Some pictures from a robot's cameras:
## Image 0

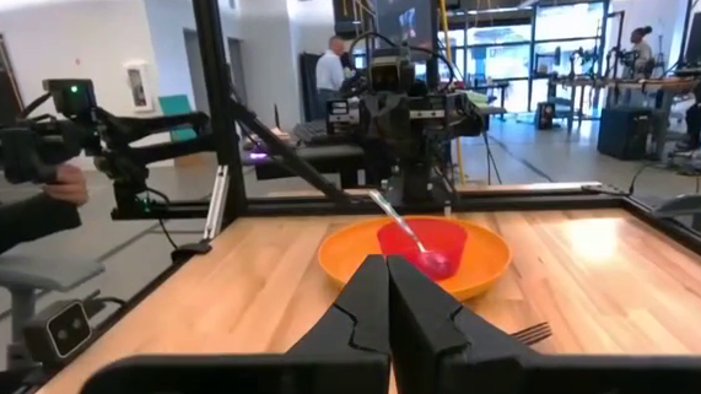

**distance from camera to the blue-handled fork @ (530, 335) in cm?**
38.4 cm

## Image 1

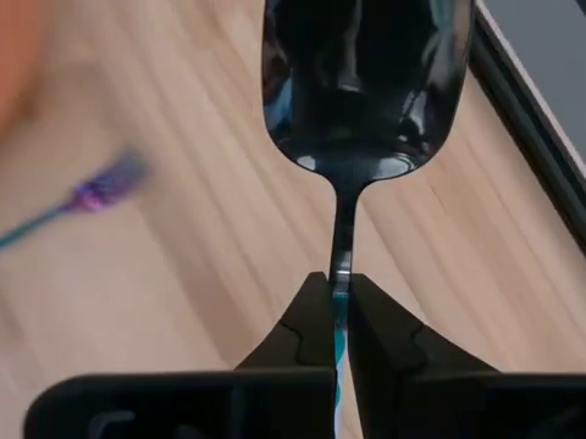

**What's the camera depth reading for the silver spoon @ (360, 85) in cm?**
9.1 cm

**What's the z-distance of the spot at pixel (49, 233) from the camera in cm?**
28.7 cm

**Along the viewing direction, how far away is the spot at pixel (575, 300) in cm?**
29.0 cm

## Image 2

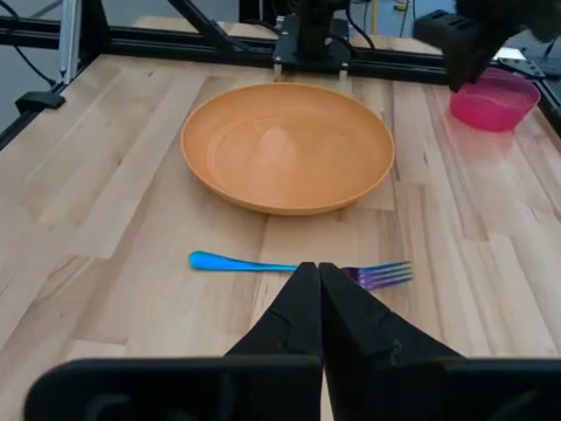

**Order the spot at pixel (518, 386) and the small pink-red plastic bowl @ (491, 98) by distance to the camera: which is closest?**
The spot at pixel (518, 386)

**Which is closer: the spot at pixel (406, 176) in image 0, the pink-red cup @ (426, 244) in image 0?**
The pink-red cup @ (426, 244) in image 0

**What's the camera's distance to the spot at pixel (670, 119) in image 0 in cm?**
421.5 cm

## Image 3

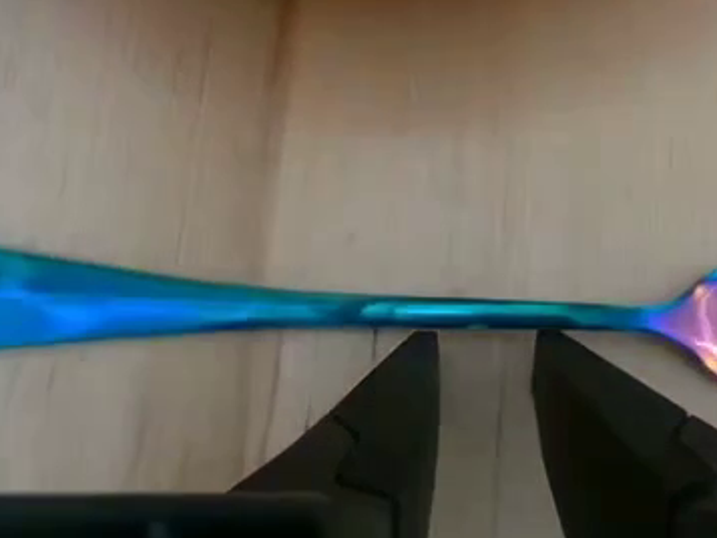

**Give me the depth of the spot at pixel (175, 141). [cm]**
11.9 cm

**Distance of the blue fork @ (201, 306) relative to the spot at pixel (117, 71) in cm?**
4.8 cm

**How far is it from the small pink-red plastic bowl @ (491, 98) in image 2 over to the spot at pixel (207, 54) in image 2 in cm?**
44.5 cm

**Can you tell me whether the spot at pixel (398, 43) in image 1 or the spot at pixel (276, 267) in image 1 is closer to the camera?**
The spot at pixel (398, 43) in image 1

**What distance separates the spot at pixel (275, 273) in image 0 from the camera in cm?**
55.2 cm

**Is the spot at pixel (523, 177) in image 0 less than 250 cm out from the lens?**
No

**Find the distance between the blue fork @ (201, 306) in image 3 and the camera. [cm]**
11.0 cm

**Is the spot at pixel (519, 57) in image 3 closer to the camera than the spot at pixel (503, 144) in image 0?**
Yes

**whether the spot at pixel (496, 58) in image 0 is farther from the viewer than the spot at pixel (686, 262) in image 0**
Yes

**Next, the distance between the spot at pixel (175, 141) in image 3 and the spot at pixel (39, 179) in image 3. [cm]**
2.5 cm

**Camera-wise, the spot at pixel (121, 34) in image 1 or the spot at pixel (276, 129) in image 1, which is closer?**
The spot at pixel (276, 129) in image 1

